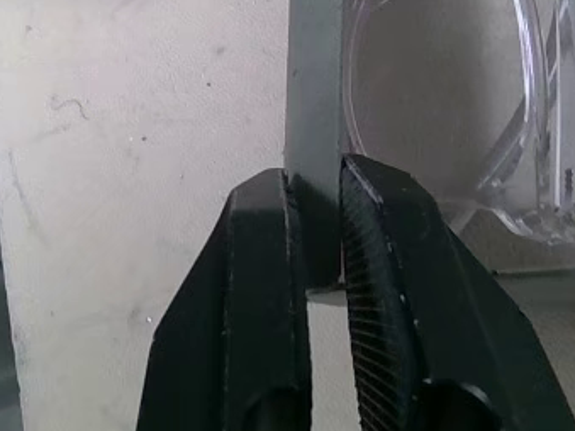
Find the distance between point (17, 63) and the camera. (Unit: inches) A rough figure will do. 7 inches.
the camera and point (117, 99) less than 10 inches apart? Yes.
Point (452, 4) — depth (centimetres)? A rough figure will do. 13 centimetres.
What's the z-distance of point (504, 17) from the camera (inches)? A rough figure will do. 5 inches.
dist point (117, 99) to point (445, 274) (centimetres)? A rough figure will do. 11 centimetres.
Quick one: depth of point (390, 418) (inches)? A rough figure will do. 3 inches.
